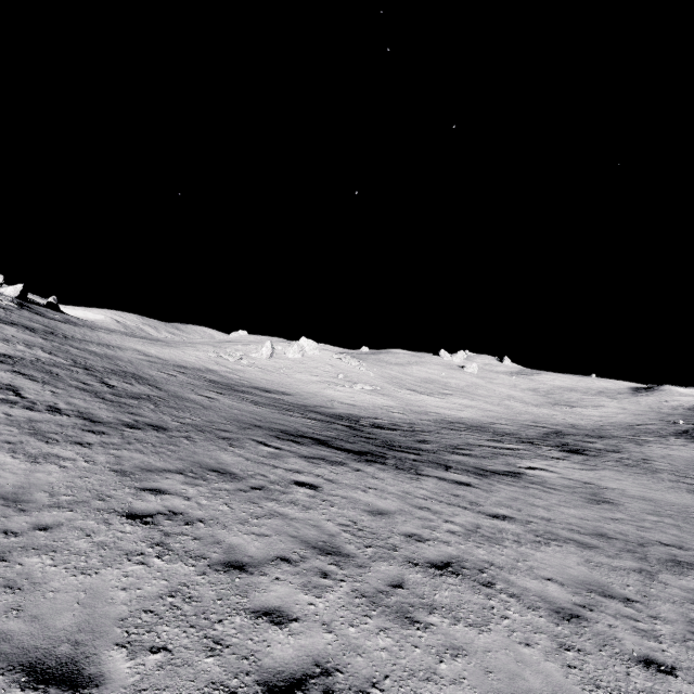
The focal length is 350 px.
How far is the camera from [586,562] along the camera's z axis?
329 inches

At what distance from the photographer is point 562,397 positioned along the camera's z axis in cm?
6894

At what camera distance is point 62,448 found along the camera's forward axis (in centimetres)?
850

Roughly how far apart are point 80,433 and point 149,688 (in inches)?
329

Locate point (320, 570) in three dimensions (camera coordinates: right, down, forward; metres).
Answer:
(-0.46, 3.85, 5.96)

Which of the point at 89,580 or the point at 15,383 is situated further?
the point at 15,383

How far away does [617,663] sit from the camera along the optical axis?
518 centimetres

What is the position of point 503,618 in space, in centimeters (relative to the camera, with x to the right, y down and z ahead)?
(256, 444, 568)

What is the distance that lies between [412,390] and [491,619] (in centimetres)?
4300

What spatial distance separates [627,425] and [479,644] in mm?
56783

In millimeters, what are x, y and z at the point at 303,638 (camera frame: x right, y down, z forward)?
(-569, 3773, 4496)

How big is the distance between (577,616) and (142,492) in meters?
8.58

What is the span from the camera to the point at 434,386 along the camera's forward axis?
56.0 meters

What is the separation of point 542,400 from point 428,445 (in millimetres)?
54521

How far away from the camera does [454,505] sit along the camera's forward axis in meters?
10.5

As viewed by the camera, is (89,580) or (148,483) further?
(148,483)

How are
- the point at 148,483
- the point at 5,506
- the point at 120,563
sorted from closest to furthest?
1. the point at 120,563
2. the point at 5,506
3. the point at 148,483

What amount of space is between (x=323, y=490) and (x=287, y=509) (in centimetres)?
171

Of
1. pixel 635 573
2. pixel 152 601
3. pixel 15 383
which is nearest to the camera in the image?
pixel 152 601

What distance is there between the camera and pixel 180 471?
870cm

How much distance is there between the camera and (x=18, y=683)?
3.29 metres

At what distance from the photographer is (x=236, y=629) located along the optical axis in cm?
441

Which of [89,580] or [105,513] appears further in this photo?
[105,513]
